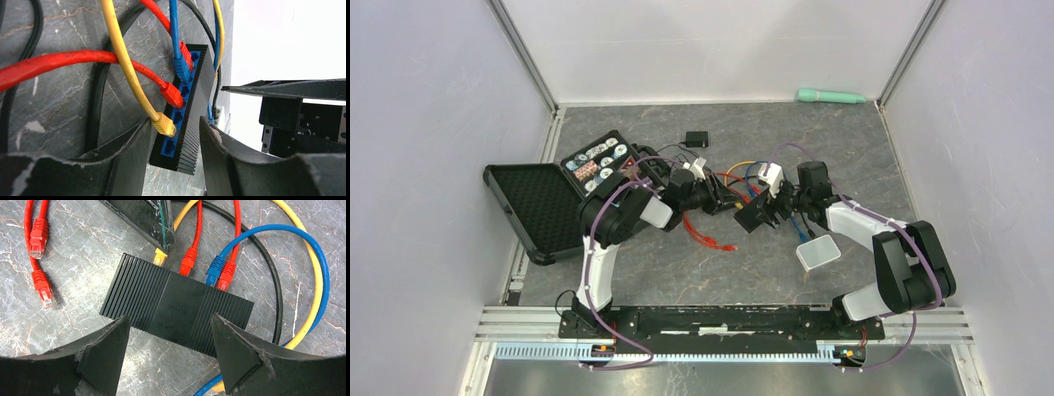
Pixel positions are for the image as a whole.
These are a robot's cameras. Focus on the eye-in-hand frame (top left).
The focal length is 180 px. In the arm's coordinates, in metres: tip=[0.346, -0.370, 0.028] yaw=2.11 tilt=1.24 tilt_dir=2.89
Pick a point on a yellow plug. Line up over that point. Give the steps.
Yellow plug: pixel (164, 124)
Going straight down, the gripper lands at: (170, 120)
Error right in the image ≈ -0.009 m
Error up in the image ≈ 0.000 m
Image right, in the arm's axes = (cos(yaw), sin(yaw)) = (cos(2.11), sin(2.11)) = (-0.513, 0.858)
Image up, in the arm's axes = (-sin(yaw), cos(yaw)) = (-0.858, -0.513)
Move = error right × image right + error up × image up = -0.009 × (-0.513, 0.858) + 0.000 × (-0.858, -0.513) = (0.005, -0.008) m
Goal = tip + move = (0.346, -0.370) + (0.005, -0.008) = (0.351, -0.378) m
Length of the move = √(0.005² + (-0.008)²) = 0.009 m
Already lined up (within 0.02 m)? 0.009 < 0.02, so yes
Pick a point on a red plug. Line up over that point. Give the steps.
Red plug: pixel (172, 95)
Going straight down, the gripper lands at: (170, 120)
Error right in the image ≈ 0.009 m
Error up in the image ≈ 0.020 m
Image right, in the arm's axes = (cos(yaw), sin(yaw)) = (cos(2.11), sin(2.11)) = (-0.513, 0.858)
Image up, in the arm's axes = (-sin(yaw), cos(yaw)) = (-0.858, -0.513)
Move = error right × image right + error up × image up = 0.009 × (-0.513, 0.858) + 0.020 × (-0.858, -0.513) = (-0.022, -0.003) m
Goal = tip + move = (0.346, -0.370) + (-0.022, -0.003) = (0.324, -0.373) m
Length of the move = √((-0.022)² + (-0.003)²) = 0.022 m
Already lined up (within 0.02 m)? 0.022 ≥ 0.02, so no
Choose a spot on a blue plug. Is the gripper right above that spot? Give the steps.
Blue plug: pixel (180, 67)
Going straight down, the gripper lands at: (170, 120)
Error right in the image ≈ 0.024 m
Error up in the image ≈ 0.045 m
Image right, in the arm's axes = (cos(yaw), sin(yaw)) = (cos(2.11), sin(2.11)) = (-0.513, 0.858)
Image up, in the arm's axes = (-sin(yaw), cos(yaw)) = (-0.858, -0.513)
Move = error right × image right + error up × image up = 0.024 × (-0.513, 0.858) + 0.045 × (-0.858, -0.513) = (-0.051, -0.002) m
Goal = tip + move = (0.346, -0.370) + (-0.051, -0.002) = (0.295, -0.372) m
Length of the move = √((-0.051)² + (-0.002)²) = 0.051 m
Lined up (within 0.02 m)? 0.051 ≥ 0.02, so no
